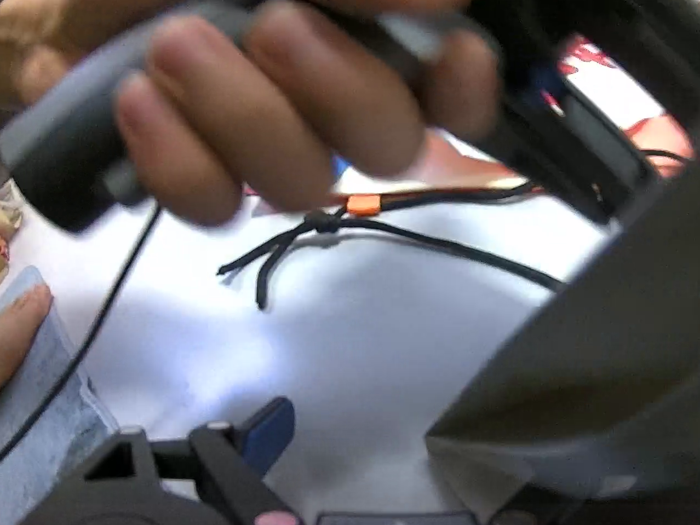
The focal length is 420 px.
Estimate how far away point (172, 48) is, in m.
0.062
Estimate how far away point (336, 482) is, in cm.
18.0
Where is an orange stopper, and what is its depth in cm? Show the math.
Position in the image: (361, 205)
Edges: (345, 205), (380, 205)
Apparent span = 380 - 345 = 35 px
Actual span ~ 2.3 cm
Depth = focal length * actual span / apparent span = 420 * 2.3 / 35 = 27.6 cm
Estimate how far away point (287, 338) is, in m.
0.232
